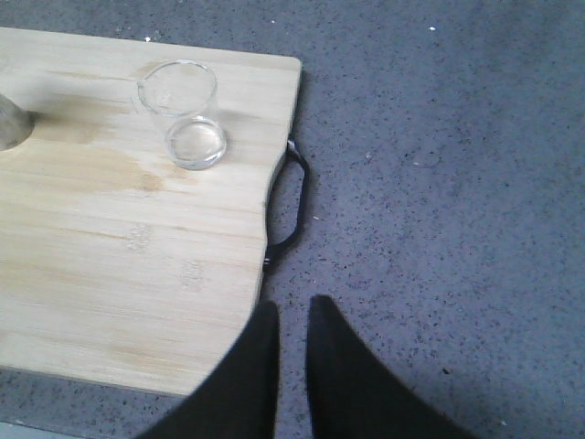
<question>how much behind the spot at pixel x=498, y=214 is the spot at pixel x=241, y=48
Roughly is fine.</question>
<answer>about 9 centimeters</answer>
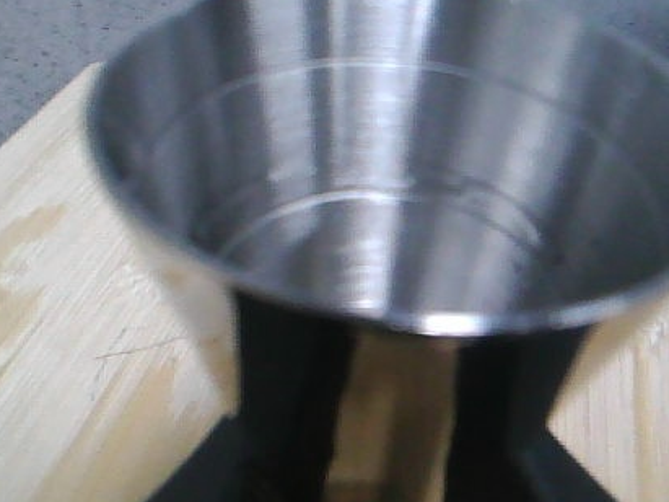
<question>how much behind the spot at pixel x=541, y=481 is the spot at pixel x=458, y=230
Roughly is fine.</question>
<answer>about 2 centimeters</answer>
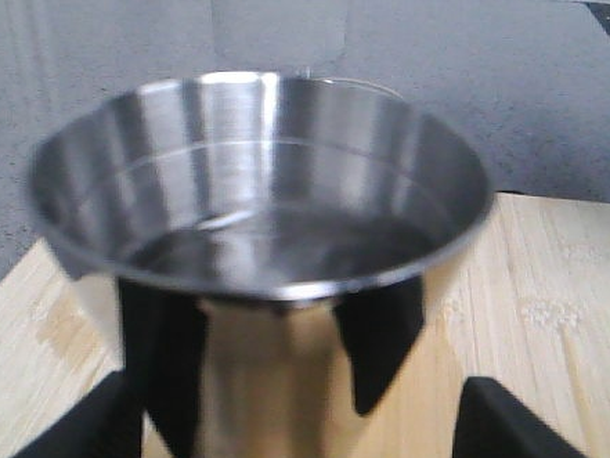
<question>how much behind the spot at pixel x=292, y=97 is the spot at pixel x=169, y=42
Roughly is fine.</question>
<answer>about 43 centimeters</answer>
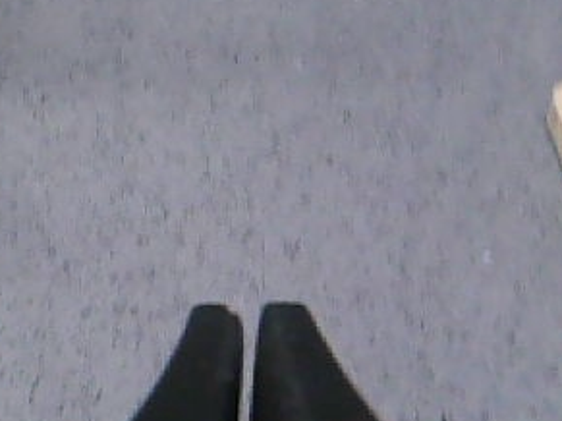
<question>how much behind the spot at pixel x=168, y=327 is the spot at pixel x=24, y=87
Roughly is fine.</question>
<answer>about 8 centimeters</answer>
